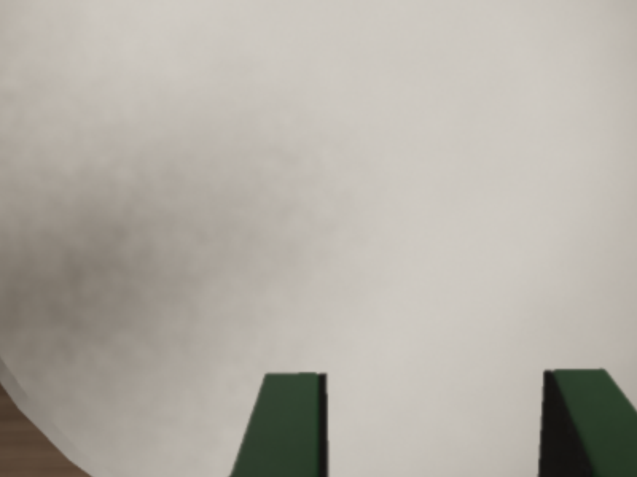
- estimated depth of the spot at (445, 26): 225 mm
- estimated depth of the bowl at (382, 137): 232 mm
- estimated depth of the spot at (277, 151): 233 mm
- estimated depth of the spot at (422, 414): 244 mm
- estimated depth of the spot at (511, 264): 242 mm
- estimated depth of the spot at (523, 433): 238 mm
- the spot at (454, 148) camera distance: 233 mm
